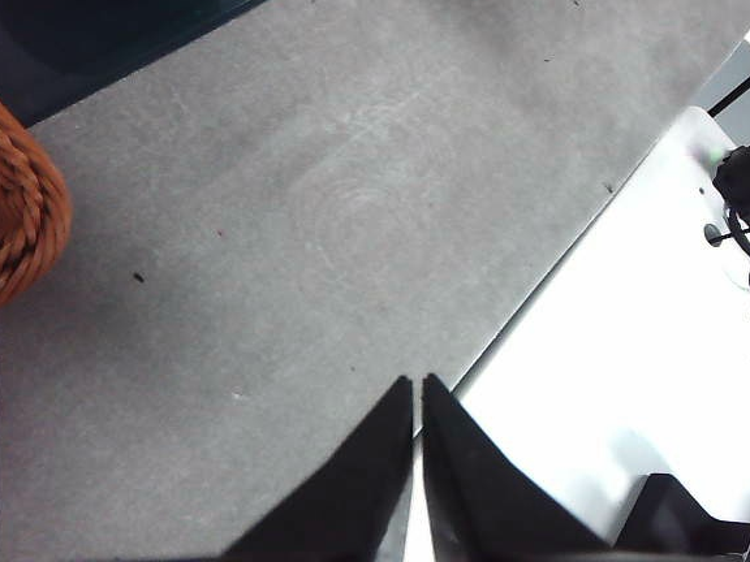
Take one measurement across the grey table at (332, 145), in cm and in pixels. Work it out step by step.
True size ≈ 23.6 cm
Opposite edges: (240, 17), (480, 350)
Size in the image = √((480 - 240)² + (350 - 17)²) = 410 px
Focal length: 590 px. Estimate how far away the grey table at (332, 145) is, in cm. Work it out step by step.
Depth = focal length × true size / size in the image = 590 × 23.6 / 410 = 34.0 cm
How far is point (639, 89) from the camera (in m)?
0.49
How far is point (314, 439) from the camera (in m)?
0.29
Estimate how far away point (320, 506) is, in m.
0.08
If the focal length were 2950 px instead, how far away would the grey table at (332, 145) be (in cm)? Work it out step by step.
Depth = focal length × true size / size in the image = 2950 × 23.6 / 410 = 169.8 cm
